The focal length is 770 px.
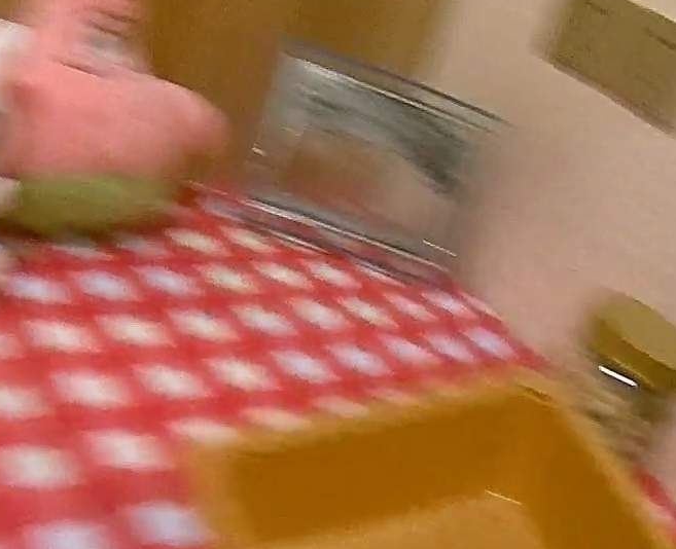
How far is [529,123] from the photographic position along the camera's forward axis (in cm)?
73.4

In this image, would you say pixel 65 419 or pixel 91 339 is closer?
pixel 65 419

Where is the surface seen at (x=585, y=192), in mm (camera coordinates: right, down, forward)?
(232, -81, 687)

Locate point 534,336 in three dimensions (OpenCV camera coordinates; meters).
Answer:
(0.192, 0.054, 0.730)

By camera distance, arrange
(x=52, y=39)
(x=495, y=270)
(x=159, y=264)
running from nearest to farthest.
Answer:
(x=52, y=39), (x=159, y=264), (x=495, y=270)

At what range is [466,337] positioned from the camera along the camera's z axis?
68.6 cm

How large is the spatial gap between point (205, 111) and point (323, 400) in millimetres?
271

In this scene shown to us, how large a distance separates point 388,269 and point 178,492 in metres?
0.381

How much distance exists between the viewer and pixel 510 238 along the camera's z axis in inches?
29.66

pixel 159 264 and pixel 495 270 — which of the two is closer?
pixel 159 264

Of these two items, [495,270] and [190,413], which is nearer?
[190,413]

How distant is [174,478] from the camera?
0.401 m

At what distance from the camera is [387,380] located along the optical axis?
0.573 metres

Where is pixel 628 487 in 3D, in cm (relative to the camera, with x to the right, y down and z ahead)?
(15.4, 10.1, 36.7)

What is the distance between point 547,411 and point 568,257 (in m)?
0.320

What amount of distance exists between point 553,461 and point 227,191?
0.436 meters

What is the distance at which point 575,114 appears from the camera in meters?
0.693

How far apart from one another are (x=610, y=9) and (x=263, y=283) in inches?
16.07

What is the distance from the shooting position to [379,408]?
0.391 meters

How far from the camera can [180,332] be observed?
52.2cm

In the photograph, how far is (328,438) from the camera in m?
0.371

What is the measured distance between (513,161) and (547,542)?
43.2 centimetres

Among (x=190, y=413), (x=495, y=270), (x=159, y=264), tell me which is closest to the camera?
(x=190, y=413)
